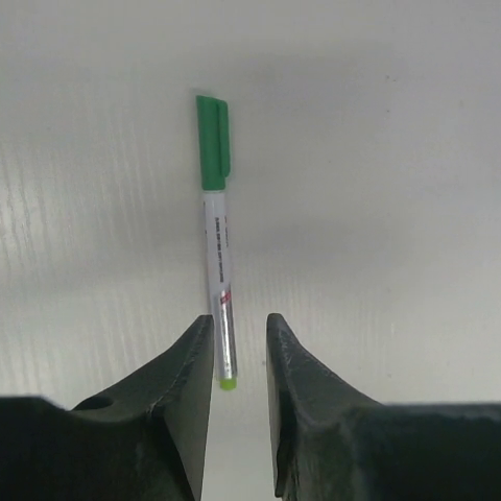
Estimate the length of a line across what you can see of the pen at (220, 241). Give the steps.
Physical size: about 14.2 cm
Edge pixels: (211, 98), (230, 389)
Size in the image = sqrt((230 - 211)^2 + (389 - 98)^2) = 292 px
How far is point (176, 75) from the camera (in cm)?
17.6
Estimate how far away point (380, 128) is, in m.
0.212
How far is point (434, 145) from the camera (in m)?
0.224
